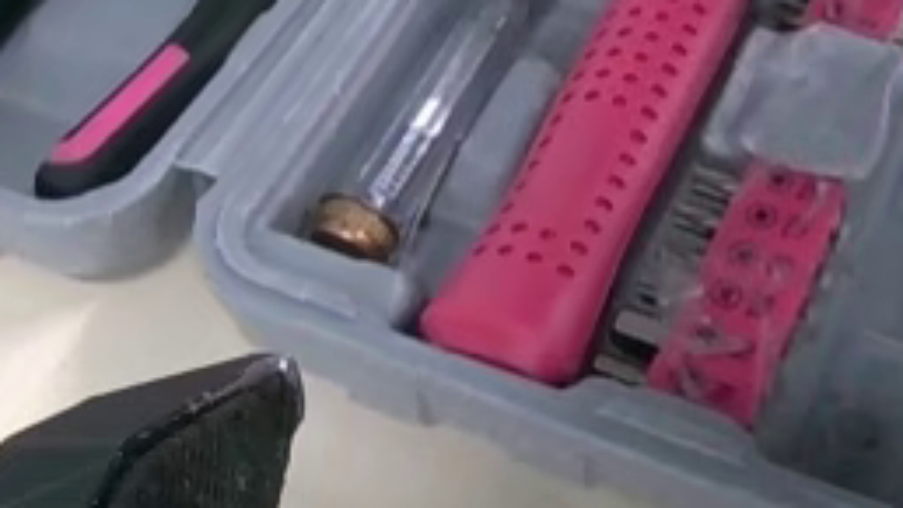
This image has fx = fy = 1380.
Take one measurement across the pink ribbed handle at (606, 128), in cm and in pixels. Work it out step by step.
Real size ≈ 2.2 cm
Edges: (554, 102), (670, 160)
Size in the image = sqrt((670 - 554)^2 + (160 - 102)^2) = 130 px
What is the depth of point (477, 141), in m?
0.224
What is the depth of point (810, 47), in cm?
23.4
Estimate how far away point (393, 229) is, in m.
0.211
